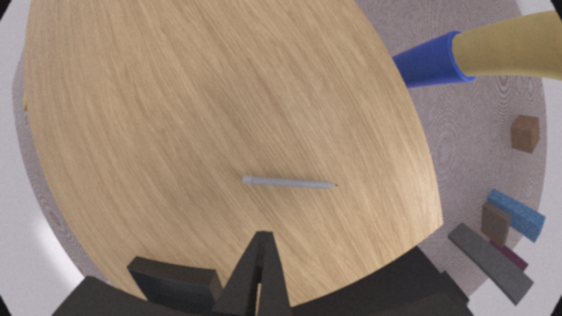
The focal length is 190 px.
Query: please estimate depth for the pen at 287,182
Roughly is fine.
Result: 10 inches
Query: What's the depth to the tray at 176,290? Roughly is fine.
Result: 12 inches
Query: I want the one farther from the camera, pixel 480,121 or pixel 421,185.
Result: pixel 480,121
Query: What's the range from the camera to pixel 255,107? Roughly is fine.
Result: 9 inches
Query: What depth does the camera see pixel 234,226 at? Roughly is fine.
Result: 11 inches
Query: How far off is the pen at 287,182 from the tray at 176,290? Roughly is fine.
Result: 14 inches
